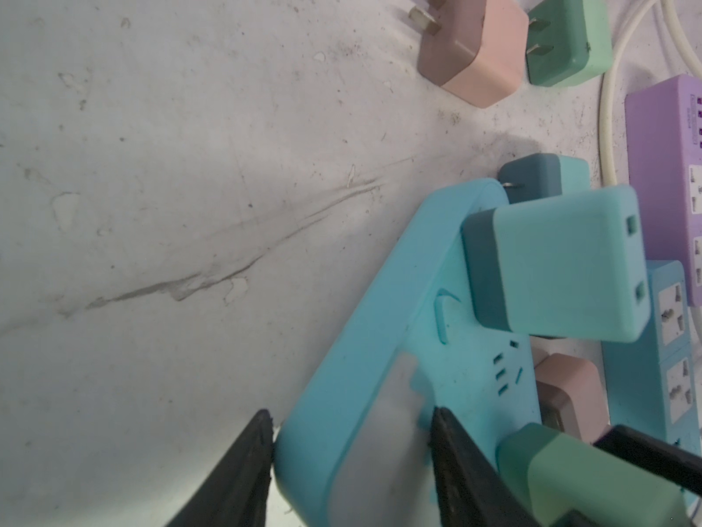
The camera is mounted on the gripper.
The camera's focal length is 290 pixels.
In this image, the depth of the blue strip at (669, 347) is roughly 19.4 cm.
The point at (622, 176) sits 22.9 cm from the camera.
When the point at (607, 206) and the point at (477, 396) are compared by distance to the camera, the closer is the point at (607, 206).
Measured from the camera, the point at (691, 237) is 20.9 cm away.
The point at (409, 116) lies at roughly 14.6 cm from the camera.
